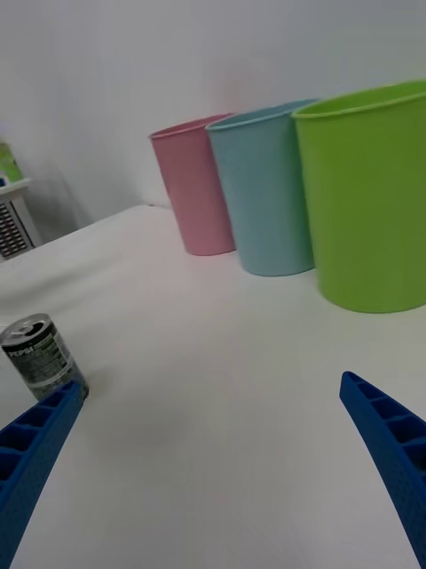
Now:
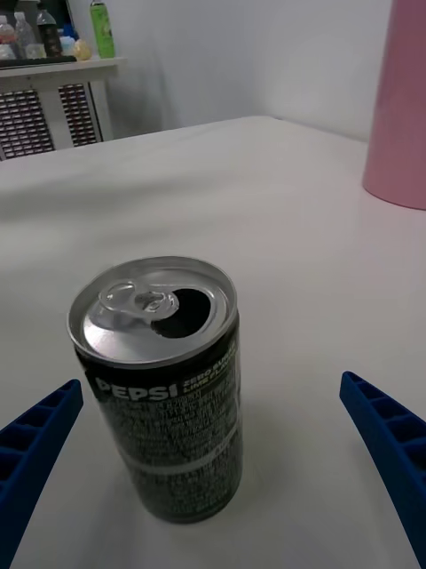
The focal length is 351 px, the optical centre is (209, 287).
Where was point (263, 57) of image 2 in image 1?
[127, 168]
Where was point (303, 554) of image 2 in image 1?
[107, 408]
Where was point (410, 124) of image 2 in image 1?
[185, 213]
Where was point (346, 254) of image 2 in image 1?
[161, 292]
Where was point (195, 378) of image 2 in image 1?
[36, 343]
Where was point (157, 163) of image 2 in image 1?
[62, 261]
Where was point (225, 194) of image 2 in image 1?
[103, 273]
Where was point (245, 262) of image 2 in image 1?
[107, 311]
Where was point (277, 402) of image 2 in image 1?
[109, 366]
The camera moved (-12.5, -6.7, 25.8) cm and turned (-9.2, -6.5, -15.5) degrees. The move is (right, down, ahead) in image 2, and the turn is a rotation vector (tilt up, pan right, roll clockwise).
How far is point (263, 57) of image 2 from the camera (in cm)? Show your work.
In image 1: (127, 168)
Lens distortion: small
Corrected for the turn = (127, 168) rotated by (9.2, 6.5, 15.5) degrees = (208, 90)
Disparity in x = 208 - 263 = -55 px
Pixels from centre = 208 - 209 = -1 px
Depth = (focal length * move right - pixels from centre * move ahead) / disparity = (351 * (-12.5) - (-1) * 25.8) / (-55) = (-4387.5 - (-25.8)) / (-55) = -4361.7 / (-55) = 79.3 cm
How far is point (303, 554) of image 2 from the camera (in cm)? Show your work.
In image 1: (107, 408)
Lens distortion: too large to triangulate
Depth ≈ 13.8 cm
